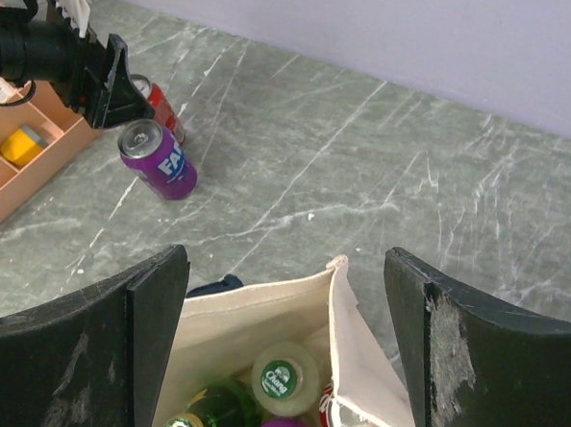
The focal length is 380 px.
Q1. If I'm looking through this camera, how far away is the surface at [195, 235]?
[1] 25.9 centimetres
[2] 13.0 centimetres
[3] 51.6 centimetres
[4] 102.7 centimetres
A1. 3

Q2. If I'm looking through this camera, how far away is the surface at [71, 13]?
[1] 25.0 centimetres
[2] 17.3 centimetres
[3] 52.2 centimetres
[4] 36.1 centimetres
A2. 4

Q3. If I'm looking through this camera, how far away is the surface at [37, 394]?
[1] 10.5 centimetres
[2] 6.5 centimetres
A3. 2

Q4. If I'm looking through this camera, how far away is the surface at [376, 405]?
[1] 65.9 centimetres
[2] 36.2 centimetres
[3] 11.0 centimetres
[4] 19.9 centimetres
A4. 4

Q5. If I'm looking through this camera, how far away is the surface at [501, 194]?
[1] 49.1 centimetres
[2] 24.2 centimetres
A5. 1

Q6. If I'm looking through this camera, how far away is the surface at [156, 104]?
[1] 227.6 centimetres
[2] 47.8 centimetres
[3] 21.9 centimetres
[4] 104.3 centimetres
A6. 2

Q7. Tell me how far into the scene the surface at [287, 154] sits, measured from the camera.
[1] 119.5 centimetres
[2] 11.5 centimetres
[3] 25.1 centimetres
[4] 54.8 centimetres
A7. 4

